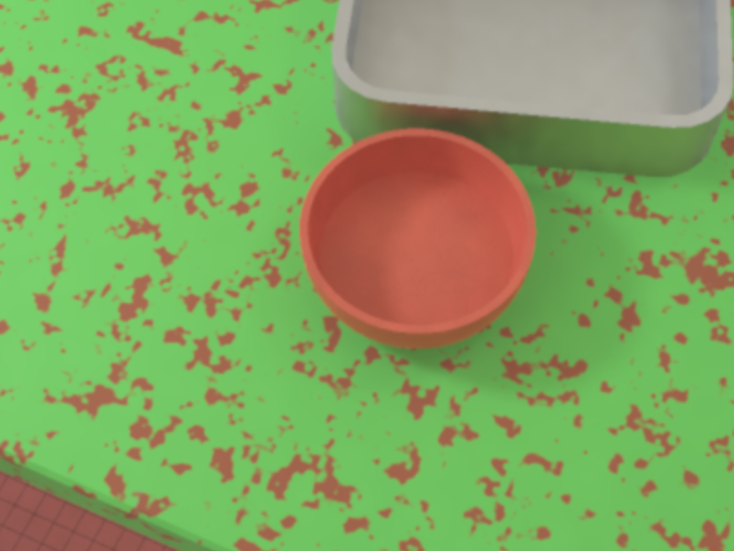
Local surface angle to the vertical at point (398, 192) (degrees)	90
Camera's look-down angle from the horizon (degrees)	62
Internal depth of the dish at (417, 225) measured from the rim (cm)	2.0
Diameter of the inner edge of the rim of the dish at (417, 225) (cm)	7.9
